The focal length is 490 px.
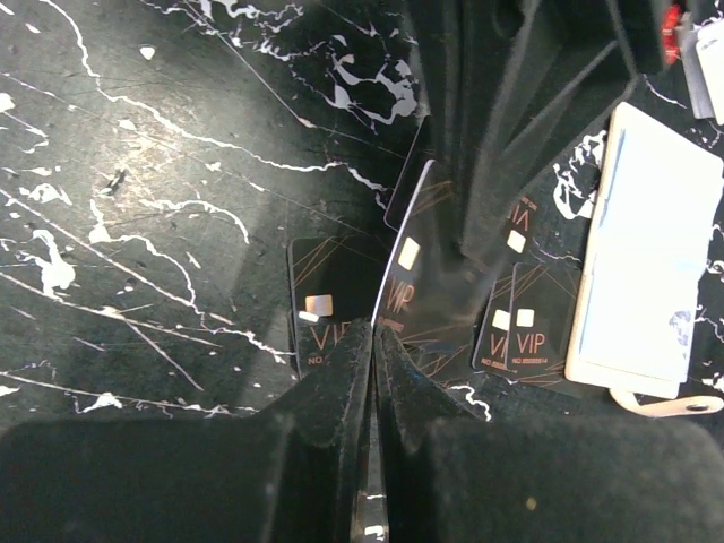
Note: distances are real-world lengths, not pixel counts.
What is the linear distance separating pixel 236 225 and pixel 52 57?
0.080 meters

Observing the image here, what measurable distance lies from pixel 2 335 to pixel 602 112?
0.209 m

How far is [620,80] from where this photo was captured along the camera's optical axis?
156 millimetres

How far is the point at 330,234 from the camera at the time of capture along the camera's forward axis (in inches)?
8.12

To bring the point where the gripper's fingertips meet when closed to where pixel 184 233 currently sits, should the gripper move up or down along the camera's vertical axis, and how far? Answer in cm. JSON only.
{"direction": "up", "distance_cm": 3.3}

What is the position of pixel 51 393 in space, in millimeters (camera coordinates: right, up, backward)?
(-104, -41, -166)

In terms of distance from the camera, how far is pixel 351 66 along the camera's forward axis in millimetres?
208

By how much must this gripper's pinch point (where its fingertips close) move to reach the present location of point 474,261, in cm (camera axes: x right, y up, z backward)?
(4.1, 2.3, -4.0)

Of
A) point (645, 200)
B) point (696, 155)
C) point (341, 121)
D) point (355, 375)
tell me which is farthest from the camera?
point (696, 155)

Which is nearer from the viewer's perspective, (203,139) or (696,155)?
(203,139)

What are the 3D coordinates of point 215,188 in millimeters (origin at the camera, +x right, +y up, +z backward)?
(-55, 31, -186)

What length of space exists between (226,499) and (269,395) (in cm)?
17.2

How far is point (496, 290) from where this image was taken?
0.786 feet

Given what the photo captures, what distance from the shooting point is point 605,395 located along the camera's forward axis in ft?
0.913

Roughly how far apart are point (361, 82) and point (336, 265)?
0.260 ft

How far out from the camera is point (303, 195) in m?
0.200

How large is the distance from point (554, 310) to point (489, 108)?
0.155 meters

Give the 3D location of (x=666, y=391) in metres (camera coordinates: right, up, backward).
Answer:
(0.190, -0.075, -0.294)

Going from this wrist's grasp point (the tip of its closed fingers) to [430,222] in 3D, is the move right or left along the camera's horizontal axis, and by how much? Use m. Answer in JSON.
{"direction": "right", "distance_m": 0.020}

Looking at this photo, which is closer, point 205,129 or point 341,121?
point 205,129

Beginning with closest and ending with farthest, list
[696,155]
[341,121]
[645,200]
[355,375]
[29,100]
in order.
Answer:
1. [355,375]
2. [29,100]
3. [341,121]
4. [645,200]
5. [696,155]

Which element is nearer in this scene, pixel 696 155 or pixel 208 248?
pixel 208 248

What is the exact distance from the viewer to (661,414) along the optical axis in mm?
299

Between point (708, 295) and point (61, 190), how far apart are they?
1.214 ft

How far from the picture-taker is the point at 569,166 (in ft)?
0.860

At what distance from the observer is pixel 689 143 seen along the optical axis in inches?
11.63

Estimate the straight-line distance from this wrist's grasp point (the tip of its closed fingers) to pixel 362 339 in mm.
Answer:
22
